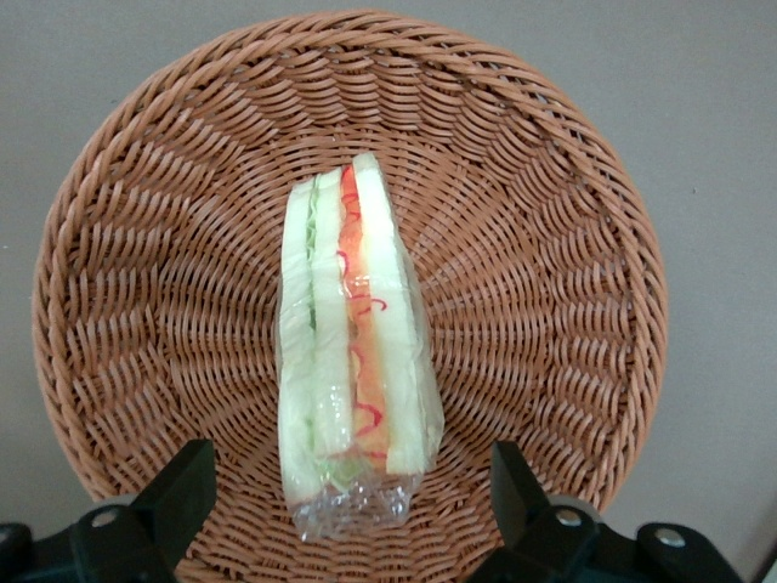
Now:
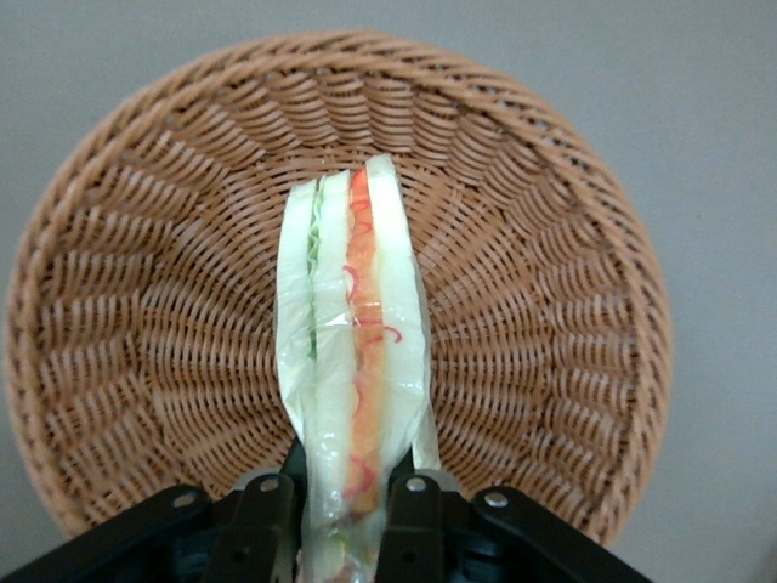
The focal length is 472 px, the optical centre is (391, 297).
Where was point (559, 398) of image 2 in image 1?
[560, 367]
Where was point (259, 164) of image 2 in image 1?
[272, 142]
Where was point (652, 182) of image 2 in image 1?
[649, 159]
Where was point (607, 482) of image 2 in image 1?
[607, 442]
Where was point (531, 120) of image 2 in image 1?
[532, 94]
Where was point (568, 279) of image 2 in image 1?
[569, 250]
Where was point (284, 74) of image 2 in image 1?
[299, 52]
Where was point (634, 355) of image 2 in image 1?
[632, 319]
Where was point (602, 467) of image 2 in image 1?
[602, 428]
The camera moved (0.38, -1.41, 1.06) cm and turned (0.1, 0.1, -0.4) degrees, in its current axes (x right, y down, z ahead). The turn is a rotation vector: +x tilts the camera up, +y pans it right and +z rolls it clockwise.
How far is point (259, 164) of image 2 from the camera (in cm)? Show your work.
Same point in image 1: (272, 142)
Lens distortion: small
Without the rotation = (272, 142) rotated by (-0.1, -0.1, 0.4) degrees = (272, 142)
Parallax in y = 142 - 164 = -22 px
Pixels from centre = 142 - 297 = -155 px
Depth = (focal length * move down - pixels from centre * move ahead) / parallax = (472 * (-1.41) - (-155) * 1.06) / (-22) = (-665.52 - (-164.3)) / (-22) = -501.22 / (-22) = 22.8 cm
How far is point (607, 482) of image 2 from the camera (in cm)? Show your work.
Same point in image 1: (607, 442)
Lens distortion: small
Without the rotation = (607, 442) rotated by (-0.1, -0.1, 0.4) degrees = (605, 444)
Parallax in y = 444 - 482 = -38 px
Pixels from centre = 444 - 297 = 147 px
Depth = (focal length * move down - pixels from centre * move ahead) / parallax = (472 * (-1.41) - 147 * 1.06) / (-38) = (-665.52 - 155.82) / (-38) = -821.34 / (-38) = 21.6 cm
